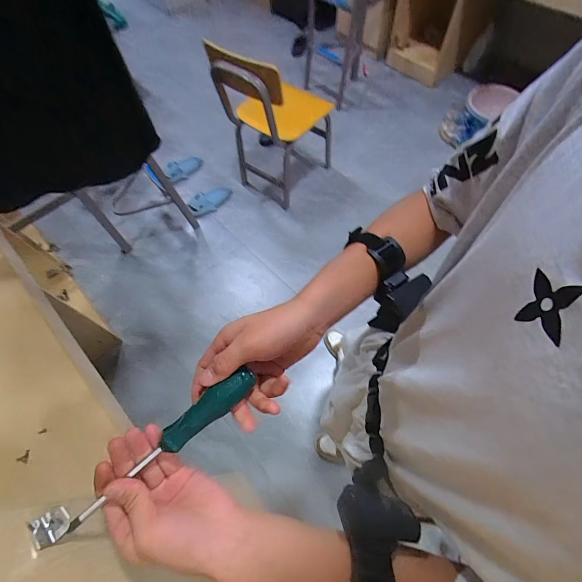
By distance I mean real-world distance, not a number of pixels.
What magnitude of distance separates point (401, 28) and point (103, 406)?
2625 millimetres

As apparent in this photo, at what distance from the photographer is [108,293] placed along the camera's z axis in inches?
61.24

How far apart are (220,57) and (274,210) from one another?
0.70 m

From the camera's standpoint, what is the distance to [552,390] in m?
0.17

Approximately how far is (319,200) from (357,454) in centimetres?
146.2

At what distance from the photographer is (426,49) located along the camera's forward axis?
2.27 m

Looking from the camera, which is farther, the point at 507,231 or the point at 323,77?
the point at 323,77

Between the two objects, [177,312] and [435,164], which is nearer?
[177,312]

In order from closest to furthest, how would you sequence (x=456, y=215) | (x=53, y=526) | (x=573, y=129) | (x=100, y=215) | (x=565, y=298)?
(x=565, y=298), (x=573, y=129), (x=53, y=526), (x=456, y=215), (x=100, y=215)

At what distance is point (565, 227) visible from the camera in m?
0.19

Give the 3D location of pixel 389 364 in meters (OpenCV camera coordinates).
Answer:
(0.133, 0.099, 0.438)

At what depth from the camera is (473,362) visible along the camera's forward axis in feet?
0.80

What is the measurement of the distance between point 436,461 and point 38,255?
1620 millimetres

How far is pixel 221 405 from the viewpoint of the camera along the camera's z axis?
1.000 ft

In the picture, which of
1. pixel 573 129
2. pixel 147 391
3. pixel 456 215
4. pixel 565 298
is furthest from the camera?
pixel 147 391

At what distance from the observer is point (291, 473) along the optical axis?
3.955 feet

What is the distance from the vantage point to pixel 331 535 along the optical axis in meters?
0.29

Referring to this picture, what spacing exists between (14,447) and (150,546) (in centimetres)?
53.3

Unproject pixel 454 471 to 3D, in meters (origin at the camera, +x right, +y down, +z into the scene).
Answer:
(0.127, 0.141, 0.255)

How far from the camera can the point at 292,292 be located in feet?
5.19

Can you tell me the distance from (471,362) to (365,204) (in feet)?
5.42

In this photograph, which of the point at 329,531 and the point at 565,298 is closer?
the point at 565,298

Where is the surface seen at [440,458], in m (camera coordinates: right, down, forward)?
(0.125, 0.139, 0.272)
